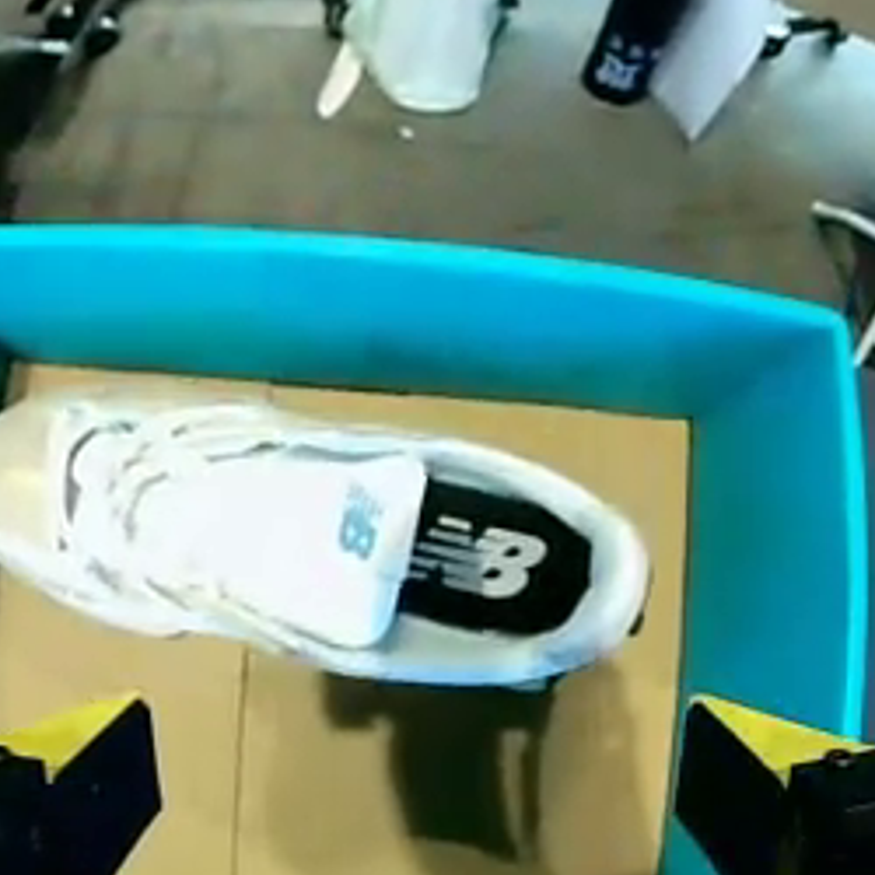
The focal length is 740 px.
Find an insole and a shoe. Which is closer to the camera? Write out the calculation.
Insole: pixel (498, 568), depth ≈ 29.7 cm
Shoe: pixel (358, 551), depth ≈ 23.4 cm
Depths: 23.4 < 29.7
Closer to the camera: shoe
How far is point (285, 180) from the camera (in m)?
1.246
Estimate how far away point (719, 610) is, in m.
0.309
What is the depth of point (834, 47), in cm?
148.4
